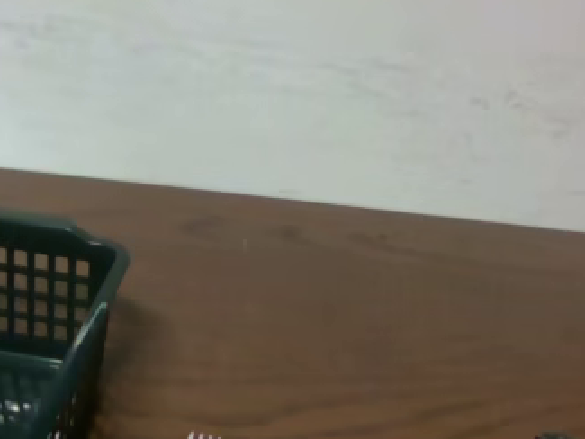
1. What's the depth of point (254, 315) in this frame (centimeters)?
approx. 43.0cm
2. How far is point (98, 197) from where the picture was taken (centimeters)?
approx. 56.1cm
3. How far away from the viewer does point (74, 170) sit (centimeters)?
approx. 59.3cm
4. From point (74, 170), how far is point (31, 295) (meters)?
approx. 0.293m
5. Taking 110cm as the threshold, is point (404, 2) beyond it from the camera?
no
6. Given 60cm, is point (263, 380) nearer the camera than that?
yes
